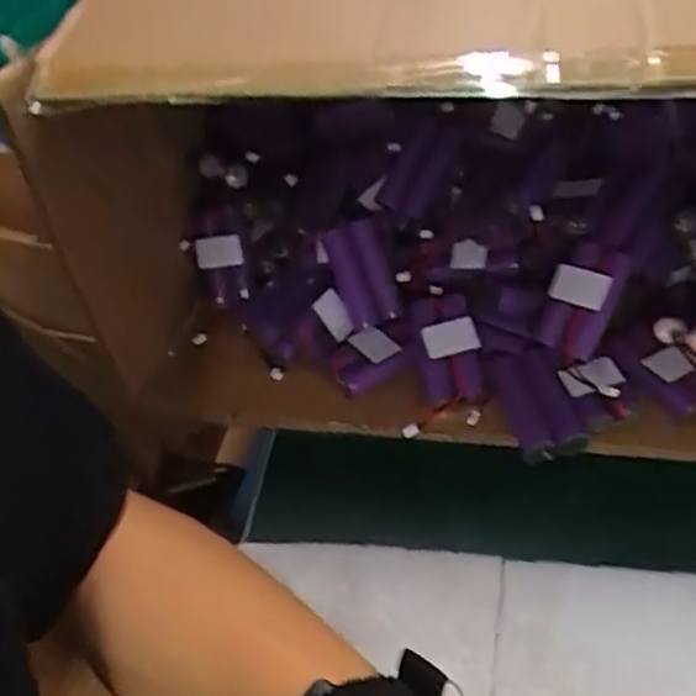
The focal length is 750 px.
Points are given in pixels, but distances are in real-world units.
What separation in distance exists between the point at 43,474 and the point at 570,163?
37.5 cm

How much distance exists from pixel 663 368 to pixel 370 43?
24.7 centimetres

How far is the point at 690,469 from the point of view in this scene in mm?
406

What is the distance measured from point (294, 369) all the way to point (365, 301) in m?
0.063

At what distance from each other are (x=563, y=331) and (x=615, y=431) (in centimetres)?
6.4

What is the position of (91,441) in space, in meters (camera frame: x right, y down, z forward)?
(-0.122, 0.044, 0.355)

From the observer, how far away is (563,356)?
43.0cm

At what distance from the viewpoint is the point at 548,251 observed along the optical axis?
44.4 cm

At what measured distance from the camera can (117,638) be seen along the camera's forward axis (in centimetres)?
31.0

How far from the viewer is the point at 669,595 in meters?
0.337

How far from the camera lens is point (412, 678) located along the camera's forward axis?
0.916 ft

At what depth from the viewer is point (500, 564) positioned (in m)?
0.361

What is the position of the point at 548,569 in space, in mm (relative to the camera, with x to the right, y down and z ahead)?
(96, 106, 359)

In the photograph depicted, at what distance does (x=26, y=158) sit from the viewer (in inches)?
14.05

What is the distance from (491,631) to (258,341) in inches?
9.04

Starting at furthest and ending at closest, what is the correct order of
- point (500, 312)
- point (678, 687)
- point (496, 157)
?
point (496, 157) > point (500, 312) > point (678, 687)

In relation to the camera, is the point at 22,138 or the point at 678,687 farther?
the point at 22,138

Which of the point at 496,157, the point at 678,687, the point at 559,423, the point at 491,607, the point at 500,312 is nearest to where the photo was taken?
the point at 678,687

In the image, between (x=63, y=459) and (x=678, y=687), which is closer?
(x=678, y=687)

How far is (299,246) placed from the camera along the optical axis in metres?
0.503

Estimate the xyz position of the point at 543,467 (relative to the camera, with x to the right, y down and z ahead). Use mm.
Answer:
(108, 66, 413)

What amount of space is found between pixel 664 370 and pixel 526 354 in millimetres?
77

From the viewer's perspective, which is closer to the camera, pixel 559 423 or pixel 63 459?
pixel 63 459
